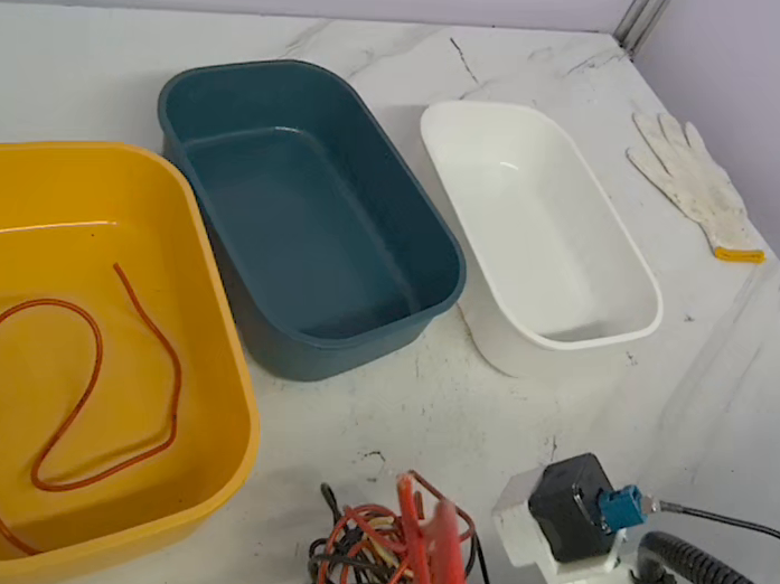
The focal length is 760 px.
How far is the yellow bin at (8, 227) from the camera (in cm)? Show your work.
True size ≈ 25.0 cm
Opposite edges: (58, 143), (82, 573)
Size in pixels = sqrt((82 - 58)^2 + (573 - 143)^2) = 431 px
Depth = focal length * true size / size in pixels = 760 * 25.0 / 431 = 44.1 cm
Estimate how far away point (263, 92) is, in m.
0.618
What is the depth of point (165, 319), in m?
0.498
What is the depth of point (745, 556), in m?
0.573
